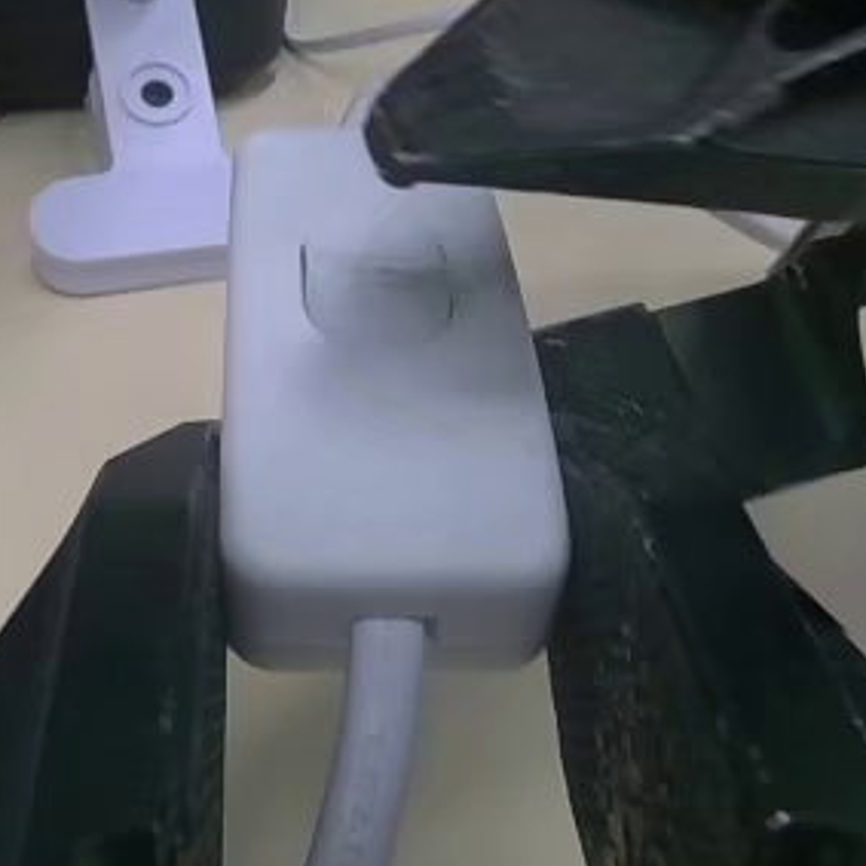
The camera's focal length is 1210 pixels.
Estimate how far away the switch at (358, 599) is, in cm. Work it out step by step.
Physical size ≈ 2.2 cm
Edge pixels: (227, 599), (558, 599)
Size in pixels = 558 − 227 = 331 px
Distance from the camera = focal length × physical size ÷ size in pixels = 1210 × 2.2 ÷ 331 = 8.0 cm
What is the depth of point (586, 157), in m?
0.072
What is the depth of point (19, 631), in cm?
7.1
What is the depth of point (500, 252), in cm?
9.7
